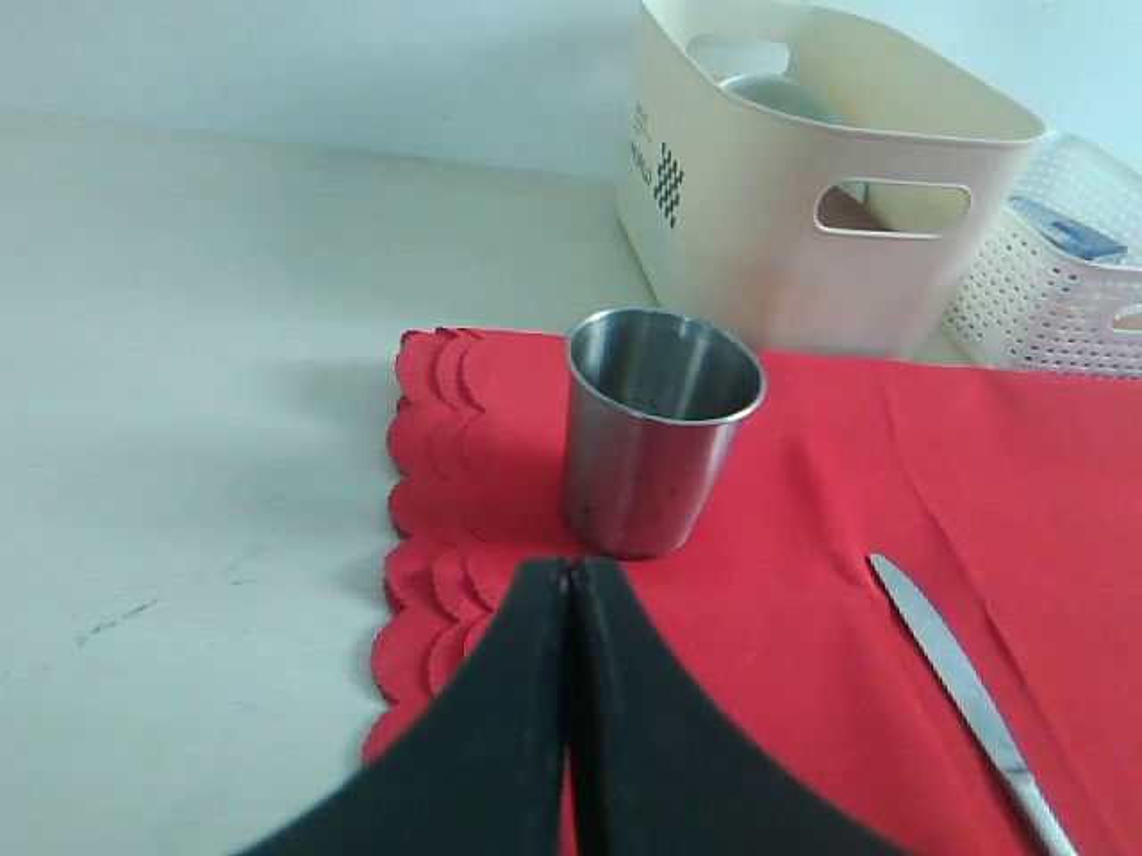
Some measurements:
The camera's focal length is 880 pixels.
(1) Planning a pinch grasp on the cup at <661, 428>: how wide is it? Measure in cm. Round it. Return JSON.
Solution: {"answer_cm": 6}
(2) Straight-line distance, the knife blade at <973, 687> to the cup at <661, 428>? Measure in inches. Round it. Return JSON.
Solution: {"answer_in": 6}
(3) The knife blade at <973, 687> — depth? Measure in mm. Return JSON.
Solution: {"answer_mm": 327}
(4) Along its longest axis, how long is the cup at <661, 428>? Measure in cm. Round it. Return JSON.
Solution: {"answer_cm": 10}
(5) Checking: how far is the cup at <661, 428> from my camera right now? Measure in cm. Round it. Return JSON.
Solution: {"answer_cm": 30}
